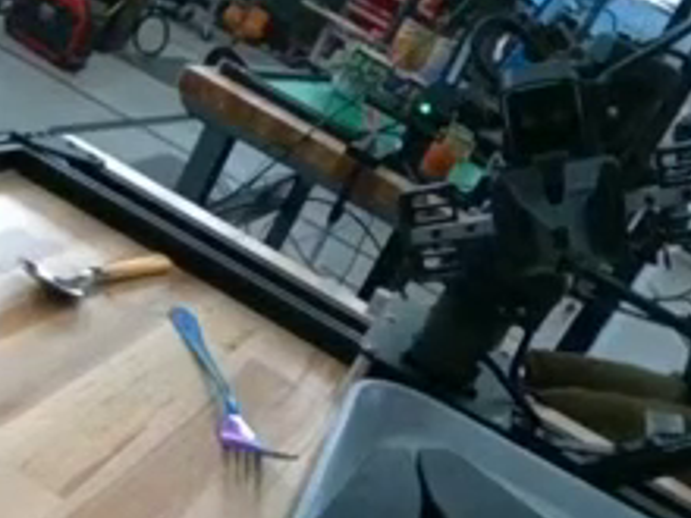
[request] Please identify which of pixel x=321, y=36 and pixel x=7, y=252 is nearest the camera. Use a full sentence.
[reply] The nearer to the camera, of pixel x=321, y=36 and pixel x=7, y=252, is pixel x=7, y=252.
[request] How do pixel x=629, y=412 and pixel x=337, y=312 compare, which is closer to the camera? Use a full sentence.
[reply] In the comparison between pixel x=629, y=412 and pixel x=337, y=312, the closer to the camera is pixel x=337, y=312.
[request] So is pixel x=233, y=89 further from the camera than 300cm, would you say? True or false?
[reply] false
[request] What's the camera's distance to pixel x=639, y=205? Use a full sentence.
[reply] Looking through the camera, pixel x=639, y=205 is about 59cm away.
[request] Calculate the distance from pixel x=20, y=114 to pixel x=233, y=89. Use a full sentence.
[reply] Pixel x=233, y=89 lies at a distance from pixel x=20, y=114 of about 249cm.
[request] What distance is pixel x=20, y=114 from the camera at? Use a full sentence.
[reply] Relative to the camera, pixel x=20, y=114 sits at a depth of 406cm.
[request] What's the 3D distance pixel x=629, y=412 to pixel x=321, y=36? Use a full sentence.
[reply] Measured in 3D, the distance from pixel x=629, y=412 to pixel x=321, y=36 is 357cm.
